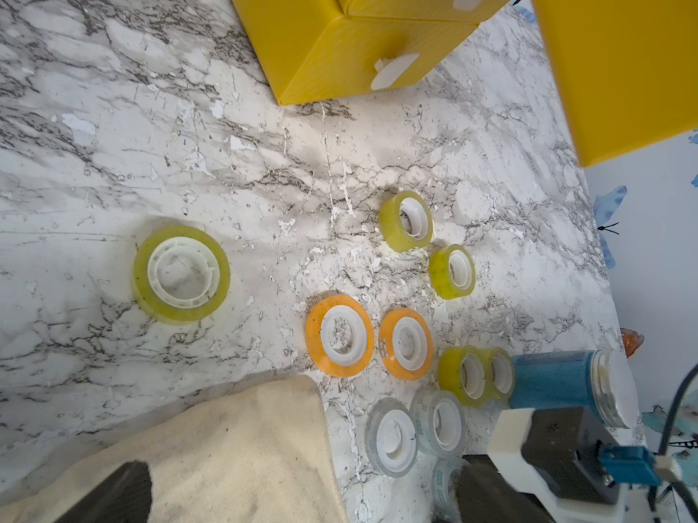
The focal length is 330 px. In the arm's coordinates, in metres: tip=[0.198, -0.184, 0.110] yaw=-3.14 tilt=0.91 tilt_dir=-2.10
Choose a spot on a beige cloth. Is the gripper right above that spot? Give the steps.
Beige cloth: at (236, 476)
Spot straight below the gripper: (208, 442)
Gap right in the picture ≈ 0.018 m
Gap up in the picture ≈ -0.018 m
Picture right, in the arm's axes = (cos(yaw), sin(yaw)) = (cos(-3.14), sin(-3.14)) = (-1.000, -0.002)
Picture up, in the arm's axes = (-sin(yaw), cos(yaw)) = (0.002, -1.000)
Move = gap right * picture right + gap up * picture up = 0.018 * (-1.000, -0.002) + (-0.018) * (0.002, -1.000) = (-0.018, 0.018) m
Goal = tip + move = (0.198, -0.184) + (-0.018, 0.018) = (0.180, -0.166) m
Distance to move = sqrt((-0.018)^2 + 0.018^2) = 0.025 m
Lined up (within 0.02 m)? 0.025 >= 0.02, so no
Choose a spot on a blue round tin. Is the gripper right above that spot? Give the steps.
Blue round tin: at (557, 374)
Spot straight below the gripper: (208, 442)
Gap right in the picture ≈ 0.305 m
Gap up in the picture ≈ 0.038 m
Picture right, in the arm's axes = (cos(yaw), sin(yaw)) = (cos(-3.14), sin(-3.14)) = (-1.000, -0.002)
Picture up, in the arm's axes = (-sin(yaw), cos(yaw)) = (0.002, -1.000)
Move = gap right * picture right + gap up * picture up = 0.305 * (-1.000, -0.002) + 0.038 * (0.002, -1.000) = (-0.305, -0.039) m
Goal = tip + move = (0.198, -0.184) + (-0.305, -0.039) = (-0.107, -0.223) m
Distance to move = sqrt((-0.305)^2 + (-0.039)^2) = 0.307 m
Lined up (within 0.02 m)? 0.307 >= 0.02, so no
